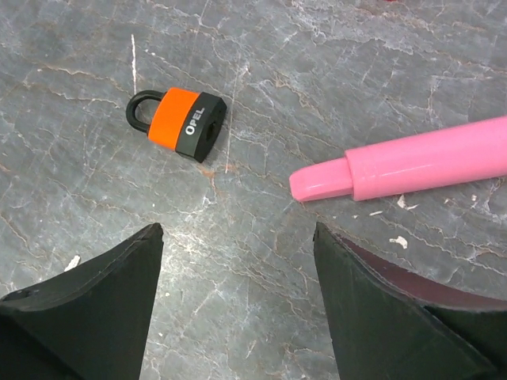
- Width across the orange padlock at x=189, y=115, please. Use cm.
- Something like 4.2cm.
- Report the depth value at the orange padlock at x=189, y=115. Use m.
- I'd estimate 0.228m.
